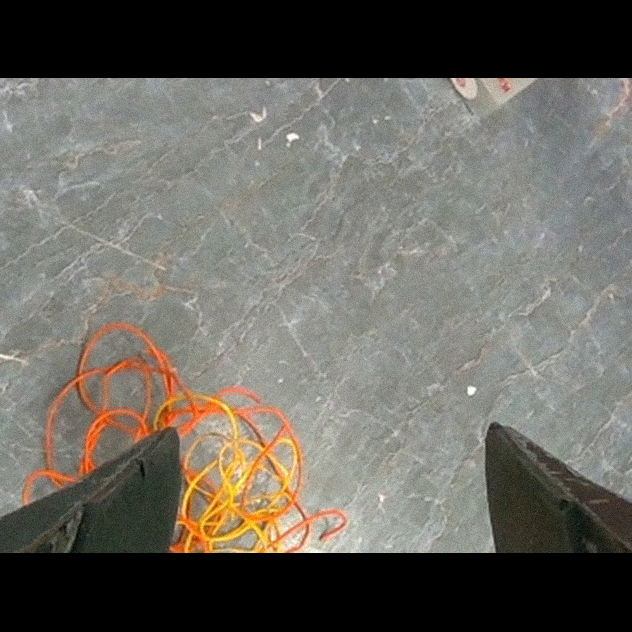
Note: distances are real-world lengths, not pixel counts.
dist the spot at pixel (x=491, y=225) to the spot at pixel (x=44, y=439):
12.9 inches
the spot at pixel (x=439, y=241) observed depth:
18.4 inches
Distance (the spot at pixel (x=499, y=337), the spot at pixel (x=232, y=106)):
9.3 inches
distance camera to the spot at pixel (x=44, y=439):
13.6 inches
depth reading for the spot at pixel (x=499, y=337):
18.6 inches
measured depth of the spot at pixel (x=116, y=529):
4.1 inches
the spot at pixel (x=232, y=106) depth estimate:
16.8 inches
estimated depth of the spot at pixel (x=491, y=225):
19.2 inches
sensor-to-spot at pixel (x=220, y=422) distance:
15.1 inches
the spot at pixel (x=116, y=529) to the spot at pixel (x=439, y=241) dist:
15.3 inches
